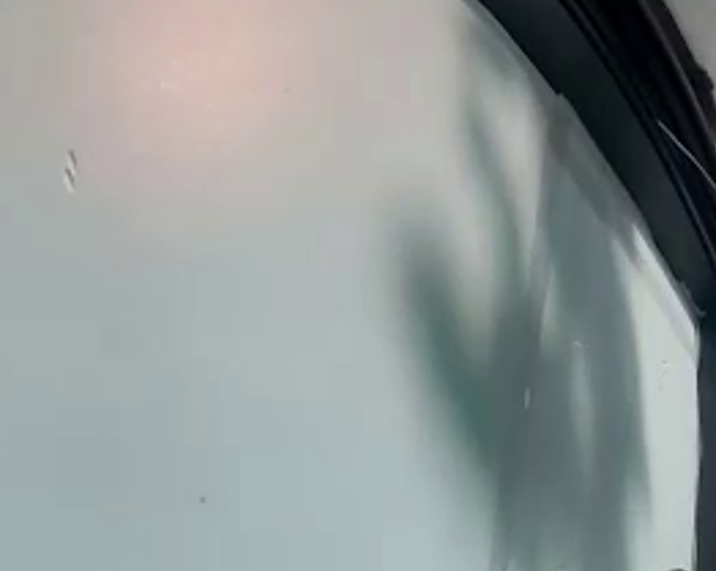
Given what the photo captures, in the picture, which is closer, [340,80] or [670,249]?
[340,80]

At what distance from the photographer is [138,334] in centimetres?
14.0

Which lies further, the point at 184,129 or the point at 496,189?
the point at 496,189

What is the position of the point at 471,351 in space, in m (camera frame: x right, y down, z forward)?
(0.060, 0.033, 0.217)

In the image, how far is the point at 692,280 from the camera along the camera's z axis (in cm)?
46.9

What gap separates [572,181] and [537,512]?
0.954ft

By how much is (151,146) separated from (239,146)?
3.5 centimetres

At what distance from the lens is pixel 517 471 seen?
205mm

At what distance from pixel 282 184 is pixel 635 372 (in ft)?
1.11

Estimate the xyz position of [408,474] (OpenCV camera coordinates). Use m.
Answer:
(0.019, 0.082, 0.170)

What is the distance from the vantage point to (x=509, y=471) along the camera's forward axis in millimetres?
201

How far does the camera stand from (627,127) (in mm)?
379

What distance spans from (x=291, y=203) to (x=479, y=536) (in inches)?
7.12

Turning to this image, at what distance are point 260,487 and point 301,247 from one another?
0.318 ft

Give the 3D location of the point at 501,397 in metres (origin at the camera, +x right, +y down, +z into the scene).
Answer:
(0.079, 0.060, 0.218)

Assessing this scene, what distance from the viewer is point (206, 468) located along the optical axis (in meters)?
0.13

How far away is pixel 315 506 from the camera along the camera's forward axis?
0.14 meters

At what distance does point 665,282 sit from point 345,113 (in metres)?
0.45

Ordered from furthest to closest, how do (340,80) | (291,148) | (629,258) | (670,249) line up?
(670,249) > (629,258) > (340,80) > (291,148)

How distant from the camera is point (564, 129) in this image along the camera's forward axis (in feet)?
1.23

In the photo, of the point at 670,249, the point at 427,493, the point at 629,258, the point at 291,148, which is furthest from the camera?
the point at 670,249

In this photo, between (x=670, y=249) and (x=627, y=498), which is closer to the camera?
(x=627, y=498)

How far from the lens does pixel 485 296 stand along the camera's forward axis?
23.8 centimetres
